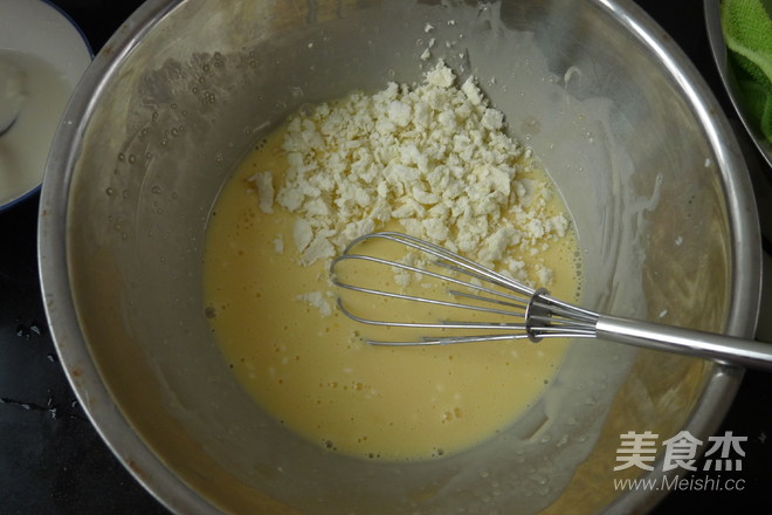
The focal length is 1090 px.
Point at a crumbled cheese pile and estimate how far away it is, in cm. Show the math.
Pixel: (412, 174)
Opposite edges: (257, 174), (550, 191)
Size in pixels = sqrt((550 - 257)^2 + (191 - 174)^2) = 293 px
True size ≈ 11.7 cm
Distance = focal length * true size / size in pixels = 1090 * 11.7 / 293 = 43.5 cm
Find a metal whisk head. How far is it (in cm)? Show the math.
Pixel: (447, 293)
Opposite edges: (330, 269), (594, 330)
Size in pixels = sqrt((594 - 330)^2 + (330 - 269)^2) = 271 px
True size ≈ 10.6 cm
Distance = focal length * true size / size in pixels = 1090 * 10.6 / 271 = 42.6 cm
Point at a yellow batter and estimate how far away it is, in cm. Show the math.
Pixel: (333, 345)
Opposite edges: (207, 268), (509, 423)
Size in pixels = sqrt((509 - 207)^2 + (423 - 268)^2) = 339 px
True size ≈ 13.1 cm
Distance = focal length * true size / size in pixels = 1090 * 13.1 / 339 = 42.1 cm
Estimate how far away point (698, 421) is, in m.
0.348
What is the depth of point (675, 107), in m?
0.382
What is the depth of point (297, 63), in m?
0.437
